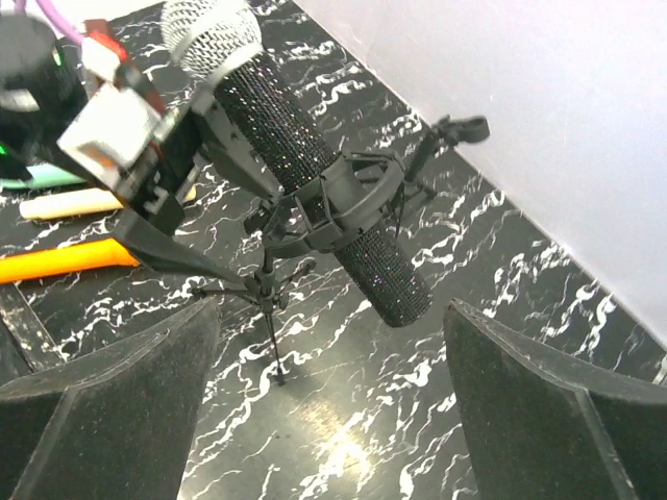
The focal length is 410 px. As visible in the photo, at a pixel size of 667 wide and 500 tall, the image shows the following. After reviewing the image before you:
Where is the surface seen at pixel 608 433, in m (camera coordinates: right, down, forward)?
(0.041, 0.027, 0.061)

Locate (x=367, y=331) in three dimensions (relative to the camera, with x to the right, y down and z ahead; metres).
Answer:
(0.048, 0.113, 0.594)

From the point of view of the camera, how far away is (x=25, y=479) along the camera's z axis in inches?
2.37

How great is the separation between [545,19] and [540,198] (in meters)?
0.28

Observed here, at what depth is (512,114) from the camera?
0.65m

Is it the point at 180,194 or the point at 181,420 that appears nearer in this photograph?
the point at 181,420

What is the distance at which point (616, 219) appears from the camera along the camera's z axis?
0.62 metres

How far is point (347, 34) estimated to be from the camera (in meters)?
0.81

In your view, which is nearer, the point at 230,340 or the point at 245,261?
the point at 230,340

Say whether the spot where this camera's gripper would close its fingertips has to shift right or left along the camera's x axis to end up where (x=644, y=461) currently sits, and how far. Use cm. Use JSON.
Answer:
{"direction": "right", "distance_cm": 4.5}

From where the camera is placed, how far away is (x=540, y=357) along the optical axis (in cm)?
9.0

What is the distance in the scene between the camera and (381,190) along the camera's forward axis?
0.27 m

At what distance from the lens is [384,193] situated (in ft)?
0.87

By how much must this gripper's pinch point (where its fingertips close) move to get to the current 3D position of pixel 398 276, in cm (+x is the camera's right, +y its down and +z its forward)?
(4.6, -0.4, 13.5)

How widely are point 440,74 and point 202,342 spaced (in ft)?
2.33

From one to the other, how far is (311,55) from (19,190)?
1.834 feet

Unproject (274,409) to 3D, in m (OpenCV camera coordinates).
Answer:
(-0.077, 0.203, 0.530)

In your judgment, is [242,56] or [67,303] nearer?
[242,56]

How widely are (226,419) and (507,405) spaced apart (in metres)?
0.49

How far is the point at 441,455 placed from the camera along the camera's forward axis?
0.54 meters

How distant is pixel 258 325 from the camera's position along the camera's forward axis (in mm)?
572

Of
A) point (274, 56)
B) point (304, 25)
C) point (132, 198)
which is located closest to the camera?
point (132, 198)

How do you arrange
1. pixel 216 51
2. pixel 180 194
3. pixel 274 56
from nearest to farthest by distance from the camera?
pixel 216 51 < pixel 180 194 < pixel 274 56

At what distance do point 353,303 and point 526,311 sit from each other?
0.926ft

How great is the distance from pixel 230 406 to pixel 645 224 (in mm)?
639

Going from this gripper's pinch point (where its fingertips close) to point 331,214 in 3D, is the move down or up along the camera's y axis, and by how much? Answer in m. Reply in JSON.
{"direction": "up", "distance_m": 0.045}

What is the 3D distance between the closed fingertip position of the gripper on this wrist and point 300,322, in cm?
44.4
